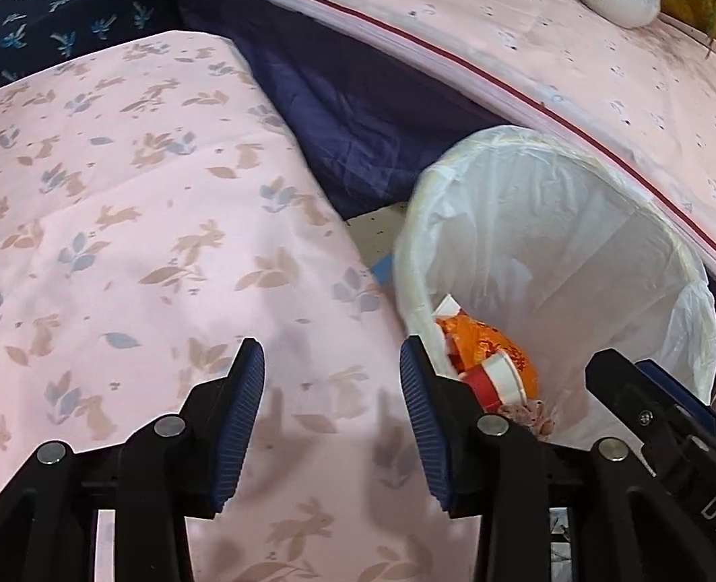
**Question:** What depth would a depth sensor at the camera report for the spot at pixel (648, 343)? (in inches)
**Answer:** 11 in

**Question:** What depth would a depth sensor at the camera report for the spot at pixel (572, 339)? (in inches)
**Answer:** 15 in

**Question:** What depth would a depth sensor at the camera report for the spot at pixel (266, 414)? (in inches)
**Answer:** 7 in

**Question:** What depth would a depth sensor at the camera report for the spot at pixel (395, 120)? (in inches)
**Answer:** 23 in

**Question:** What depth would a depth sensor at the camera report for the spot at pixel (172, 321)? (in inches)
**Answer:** 8 in

